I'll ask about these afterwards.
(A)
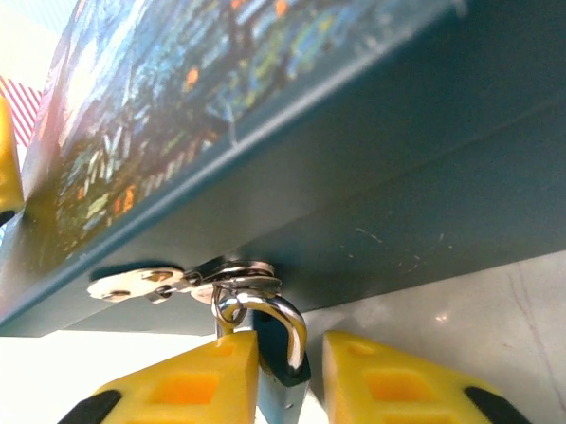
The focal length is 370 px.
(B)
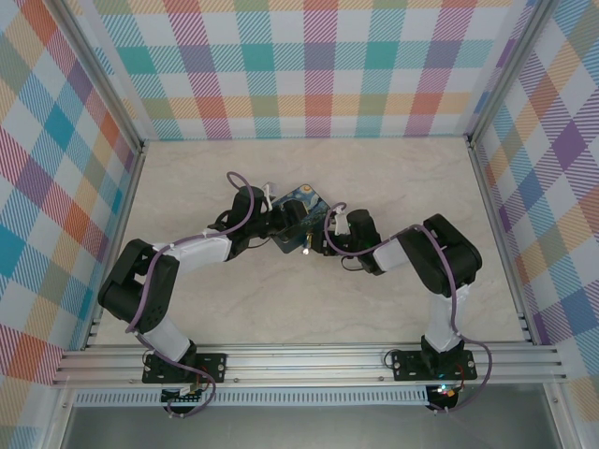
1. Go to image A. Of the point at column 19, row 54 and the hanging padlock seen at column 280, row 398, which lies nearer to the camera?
the hanging padlock seen at column 280, row 398
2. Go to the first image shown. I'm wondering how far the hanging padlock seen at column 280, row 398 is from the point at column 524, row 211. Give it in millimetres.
66 millimeters
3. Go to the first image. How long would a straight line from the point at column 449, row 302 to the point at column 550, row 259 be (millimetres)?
23 millimeters
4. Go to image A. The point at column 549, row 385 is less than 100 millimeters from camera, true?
yes
